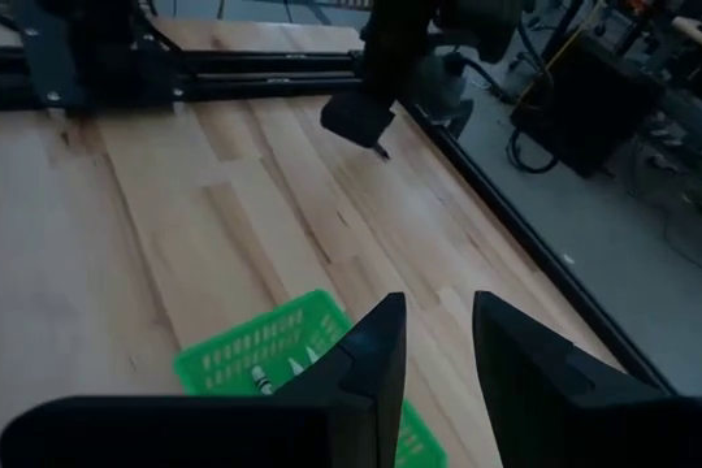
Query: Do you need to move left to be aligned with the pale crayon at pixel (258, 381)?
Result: yes
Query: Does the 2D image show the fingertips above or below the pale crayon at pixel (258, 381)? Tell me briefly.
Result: The fingertips appear above the pale crayon at pixel (258, 381) in the 2D image.
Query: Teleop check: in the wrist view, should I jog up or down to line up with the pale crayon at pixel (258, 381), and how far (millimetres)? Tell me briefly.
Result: 156 mm down in the wrist view.
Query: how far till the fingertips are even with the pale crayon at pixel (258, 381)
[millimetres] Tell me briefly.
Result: Approximately 159 mm.
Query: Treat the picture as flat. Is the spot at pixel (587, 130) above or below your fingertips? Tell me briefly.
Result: In the picture, the spot at pixel (587, 130) is above the fingertips.
